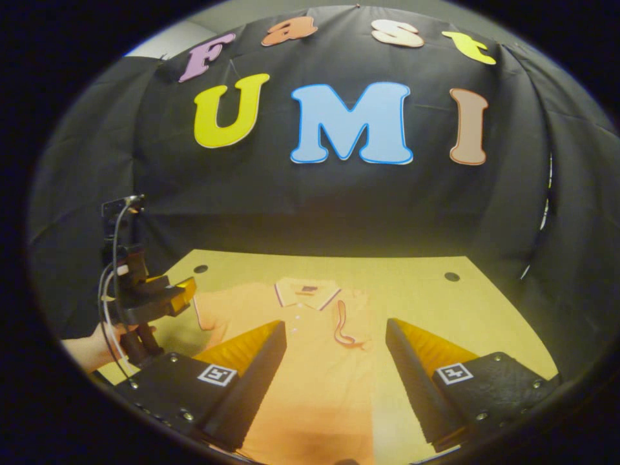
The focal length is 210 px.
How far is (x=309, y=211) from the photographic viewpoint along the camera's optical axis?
0.63 metres

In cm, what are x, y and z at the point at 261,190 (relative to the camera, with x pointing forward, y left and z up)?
(62.3, 15.2, 14.7)

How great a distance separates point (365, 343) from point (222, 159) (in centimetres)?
70.5

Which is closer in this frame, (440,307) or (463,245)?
(440,307)

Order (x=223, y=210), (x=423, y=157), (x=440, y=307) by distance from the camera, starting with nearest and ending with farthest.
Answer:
(x=440, y=307) → (x=423, y=157) → (x=223, y=210)

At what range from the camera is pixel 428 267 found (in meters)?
0.59

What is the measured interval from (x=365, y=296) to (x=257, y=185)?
483mm

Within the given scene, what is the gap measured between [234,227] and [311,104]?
1.703 feet

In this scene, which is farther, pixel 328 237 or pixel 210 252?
pixel 210 252

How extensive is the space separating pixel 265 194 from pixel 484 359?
648mm

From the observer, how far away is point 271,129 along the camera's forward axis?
54.2 centimetres

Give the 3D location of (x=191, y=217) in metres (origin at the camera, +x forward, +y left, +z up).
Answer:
(0.710, 0.466, 0.069)

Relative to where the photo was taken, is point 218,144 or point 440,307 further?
point 218,144

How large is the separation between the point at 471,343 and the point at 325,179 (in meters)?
0.61

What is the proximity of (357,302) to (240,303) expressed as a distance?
0.29 metres

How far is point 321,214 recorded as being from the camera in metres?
0.63

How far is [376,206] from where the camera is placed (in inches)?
23.24

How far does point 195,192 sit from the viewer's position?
2.193ft

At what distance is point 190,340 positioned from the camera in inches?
13.37

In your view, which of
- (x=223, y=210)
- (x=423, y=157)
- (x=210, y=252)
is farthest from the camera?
(x=210, y=252)

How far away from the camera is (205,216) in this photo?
27.47 inches

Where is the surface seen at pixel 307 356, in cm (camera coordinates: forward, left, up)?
(32.5, 1.2, -26.4)

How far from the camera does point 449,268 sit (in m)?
0.56
